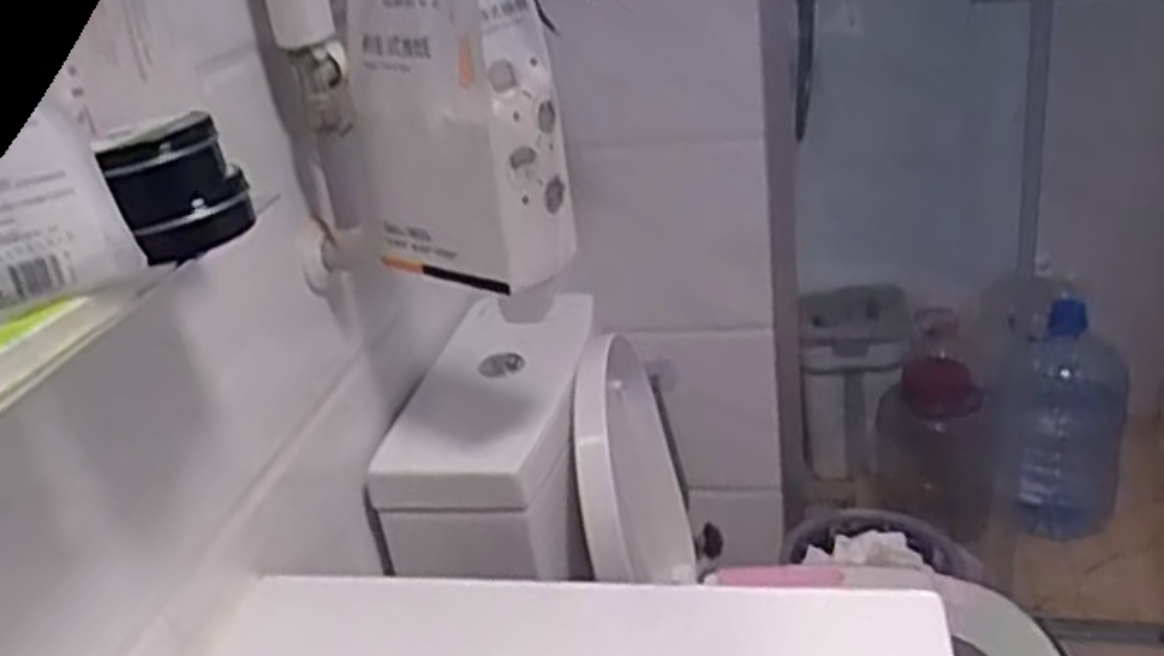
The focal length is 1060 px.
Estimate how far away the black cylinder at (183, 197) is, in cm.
55.4
